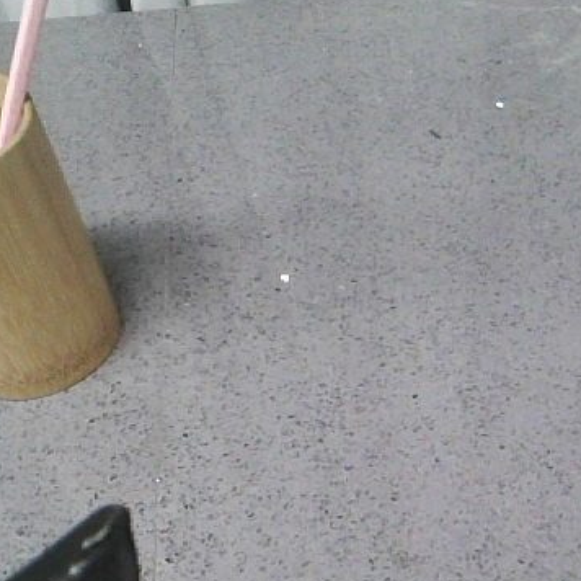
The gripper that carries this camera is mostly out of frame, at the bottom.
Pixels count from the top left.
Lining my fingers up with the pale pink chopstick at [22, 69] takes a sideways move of 14 cm to the left.
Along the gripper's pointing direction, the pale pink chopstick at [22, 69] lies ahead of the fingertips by 22 cm.
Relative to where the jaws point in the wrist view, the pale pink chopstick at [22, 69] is 6 cm up.
